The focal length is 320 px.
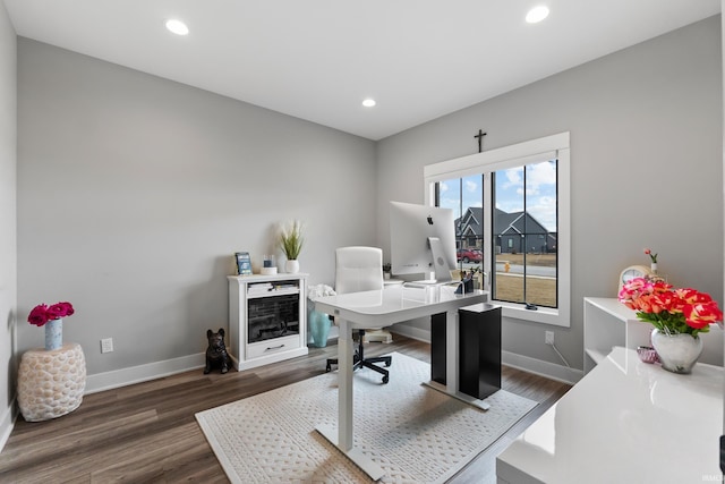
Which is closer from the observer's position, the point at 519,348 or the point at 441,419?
the point at 441,419

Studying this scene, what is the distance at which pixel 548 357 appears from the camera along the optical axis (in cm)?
289

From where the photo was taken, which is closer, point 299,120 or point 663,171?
point 663,171

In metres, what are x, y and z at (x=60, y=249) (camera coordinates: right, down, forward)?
(-2.36, 0.06, 2.49)

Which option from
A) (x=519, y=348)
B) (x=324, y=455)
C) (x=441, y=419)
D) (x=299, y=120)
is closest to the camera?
(x=324, y=455)

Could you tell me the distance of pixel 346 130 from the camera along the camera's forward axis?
4285 millimetres

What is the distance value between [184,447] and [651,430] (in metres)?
2.22

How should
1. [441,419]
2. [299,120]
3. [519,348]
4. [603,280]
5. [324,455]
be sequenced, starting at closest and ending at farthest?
1. [324,455]
2. [441,419]
3. [603,280]
4. [519,348]
5. [299,120]

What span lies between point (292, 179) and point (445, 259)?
2.19 m

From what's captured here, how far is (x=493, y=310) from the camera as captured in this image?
2531 mm

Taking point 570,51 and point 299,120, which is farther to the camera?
point 299,120

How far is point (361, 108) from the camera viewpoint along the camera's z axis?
3.59 meters

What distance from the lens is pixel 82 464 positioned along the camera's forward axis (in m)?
1.75

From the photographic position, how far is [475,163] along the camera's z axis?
11.3 ft

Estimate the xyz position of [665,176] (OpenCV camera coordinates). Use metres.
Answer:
(2.19, -0.47, 2.31)

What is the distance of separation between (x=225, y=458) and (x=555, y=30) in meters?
3.48

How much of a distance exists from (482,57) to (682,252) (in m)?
2.06

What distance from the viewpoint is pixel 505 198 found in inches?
132

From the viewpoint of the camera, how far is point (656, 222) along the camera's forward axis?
2.34m

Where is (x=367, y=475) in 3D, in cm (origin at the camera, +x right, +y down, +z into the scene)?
(3, 120, 165)

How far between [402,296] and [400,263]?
24 cm

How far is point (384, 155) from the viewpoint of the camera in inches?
179

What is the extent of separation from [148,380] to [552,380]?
354 centimetres
